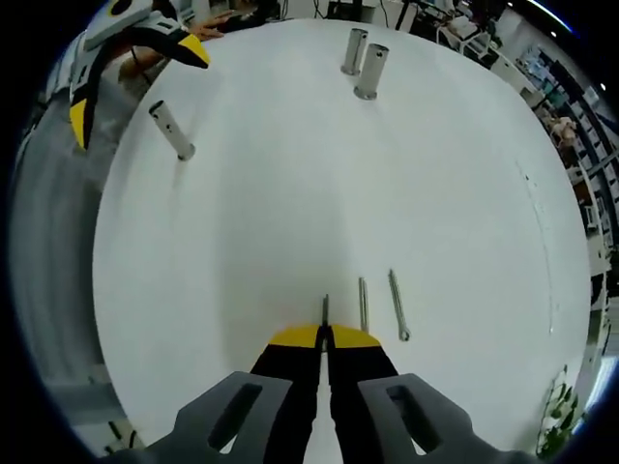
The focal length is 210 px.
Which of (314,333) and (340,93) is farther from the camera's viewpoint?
(340,93)

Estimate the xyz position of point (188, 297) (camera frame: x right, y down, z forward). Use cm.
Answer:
(-9.1, 4.2, 11.7)

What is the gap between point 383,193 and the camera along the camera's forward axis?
14.8cm

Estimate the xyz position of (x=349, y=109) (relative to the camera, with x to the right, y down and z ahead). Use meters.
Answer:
(0.029, -0.123, 0.171)

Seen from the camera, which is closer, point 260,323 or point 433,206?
point 260,323

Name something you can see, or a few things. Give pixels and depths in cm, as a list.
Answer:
- cotter pin (326, 311): 12.3 cm

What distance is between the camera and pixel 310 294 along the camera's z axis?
0.125 m

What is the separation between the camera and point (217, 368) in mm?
105

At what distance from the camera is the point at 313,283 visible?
0.416 feet

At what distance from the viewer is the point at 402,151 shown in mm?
162

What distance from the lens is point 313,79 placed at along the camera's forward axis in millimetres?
182

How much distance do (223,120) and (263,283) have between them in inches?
6.10

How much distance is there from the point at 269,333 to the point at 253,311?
0.056 ft

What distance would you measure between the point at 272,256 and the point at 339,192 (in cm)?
6.5

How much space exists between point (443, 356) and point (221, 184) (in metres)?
0.218

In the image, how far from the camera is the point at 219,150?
0.148m

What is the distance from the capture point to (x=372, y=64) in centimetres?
13.6

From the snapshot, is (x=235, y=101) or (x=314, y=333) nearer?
(x=314, y=333)
